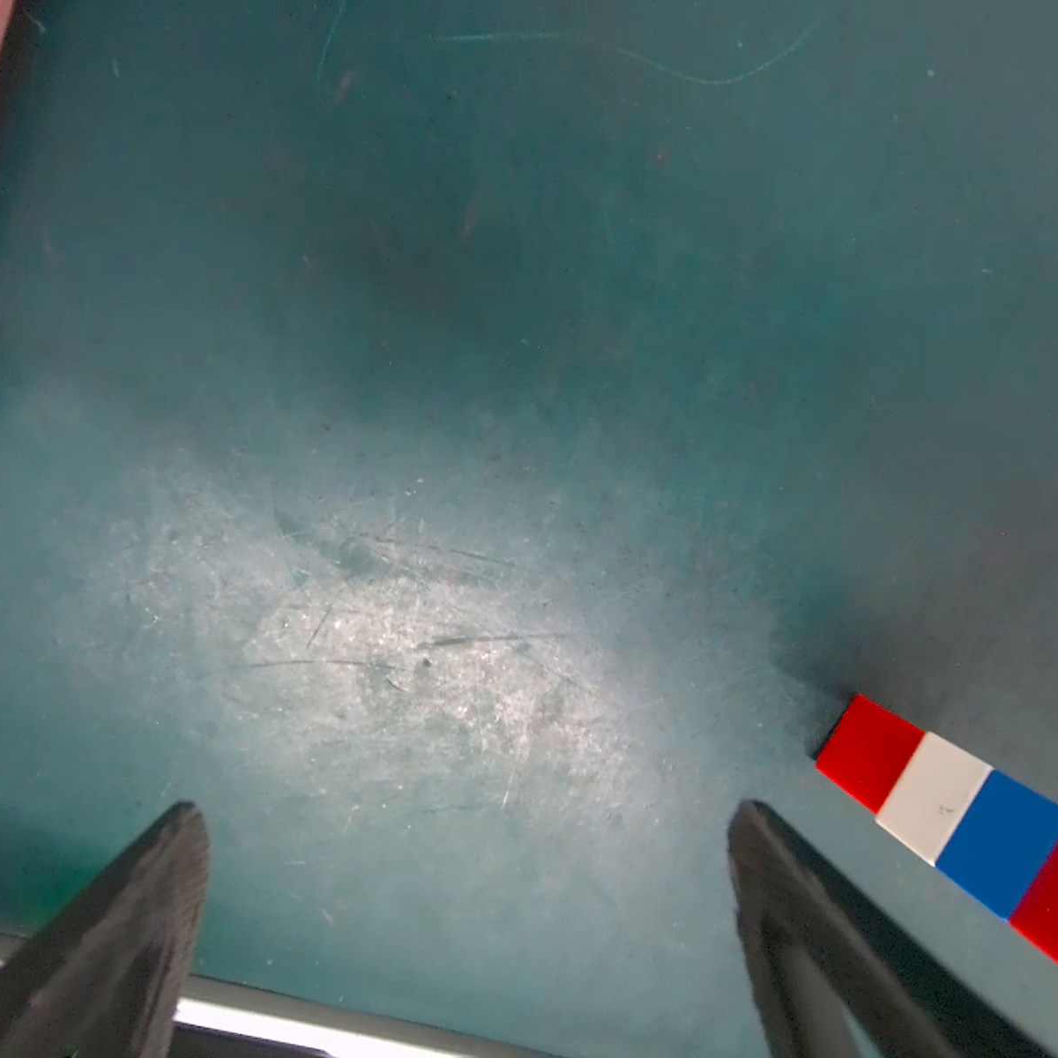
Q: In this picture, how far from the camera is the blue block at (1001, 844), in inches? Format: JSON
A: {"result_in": 6.4}
